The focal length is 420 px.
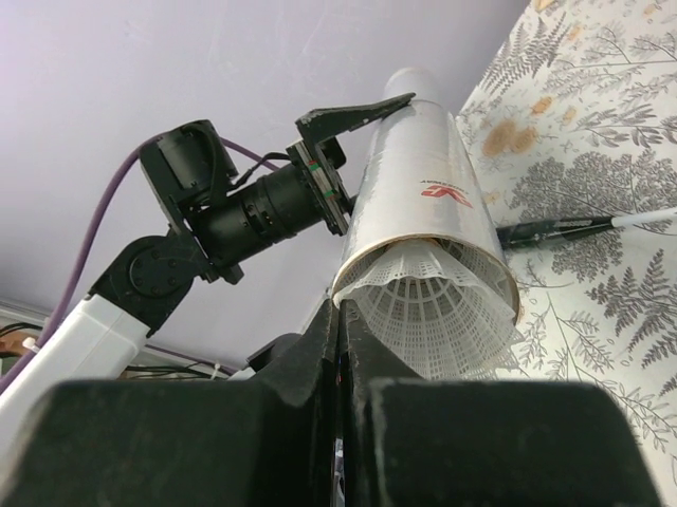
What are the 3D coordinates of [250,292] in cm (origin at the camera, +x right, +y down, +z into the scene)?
(-15.4, 5.7, 69.3)

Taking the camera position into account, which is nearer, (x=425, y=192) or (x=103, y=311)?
(x=425, y=192)

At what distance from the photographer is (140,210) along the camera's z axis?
0.597 meters

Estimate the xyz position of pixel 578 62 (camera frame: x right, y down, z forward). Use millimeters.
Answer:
(227, -188, 394)

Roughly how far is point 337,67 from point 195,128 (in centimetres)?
29.4

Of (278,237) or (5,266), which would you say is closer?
(278,237)

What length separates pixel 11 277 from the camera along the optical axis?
0.605 meters

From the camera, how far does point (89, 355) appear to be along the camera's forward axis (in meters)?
0.298

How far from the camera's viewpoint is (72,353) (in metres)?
0.294

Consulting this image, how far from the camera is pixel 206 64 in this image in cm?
52.8

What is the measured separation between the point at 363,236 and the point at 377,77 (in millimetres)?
479

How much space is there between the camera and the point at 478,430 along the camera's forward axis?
0.031 metres

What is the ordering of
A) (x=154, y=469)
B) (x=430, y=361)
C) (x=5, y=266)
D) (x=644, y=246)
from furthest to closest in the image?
(x=5, y=266) > (x=644, y=246) > (x=430, y=361) > (x=154, y=469)

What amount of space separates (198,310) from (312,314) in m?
0.192

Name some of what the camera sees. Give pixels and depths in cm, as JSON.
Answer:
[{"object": "white plastic shuttlecock", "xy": [439, 306], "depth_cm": 16.6}]

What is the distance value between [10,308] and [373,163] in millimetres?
649

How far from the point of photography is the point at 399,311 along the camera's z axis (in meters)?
0.167

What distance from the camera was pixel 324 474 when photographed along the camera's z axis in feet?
0.209
